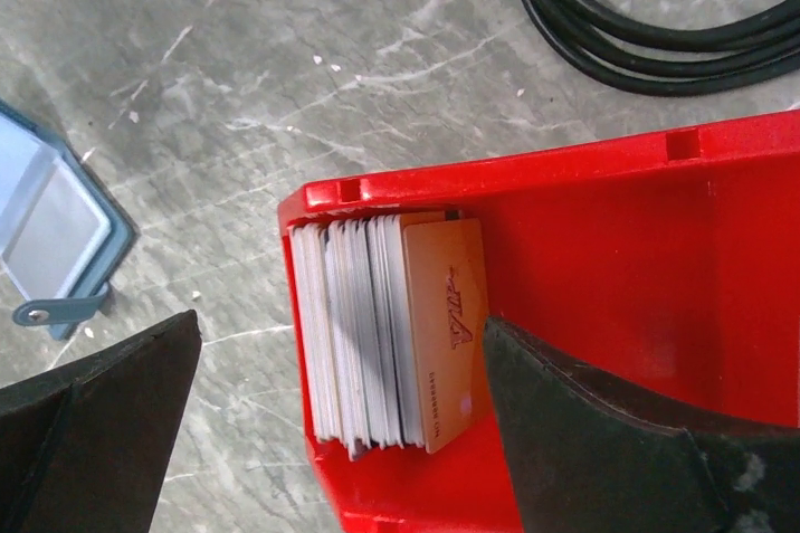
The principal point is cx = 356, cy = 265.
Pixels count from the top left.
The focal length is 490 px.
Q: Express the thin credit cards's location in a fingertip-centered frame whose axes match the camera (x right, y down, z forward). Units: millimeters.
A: (7, 5, 31)
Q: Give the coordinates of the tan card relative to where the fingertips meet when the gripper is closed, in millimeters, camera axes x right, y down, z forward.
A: (40, 4, 38)
